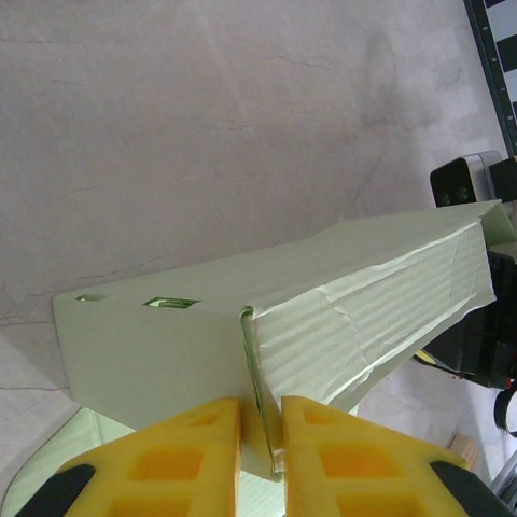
The end effector points straight at the paper box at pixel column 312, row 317 after shifting 0.013 m right and 0.014 m up.
The forward offset of the paper box from the gripper's fingertips along the tool axis is 0.020 m.
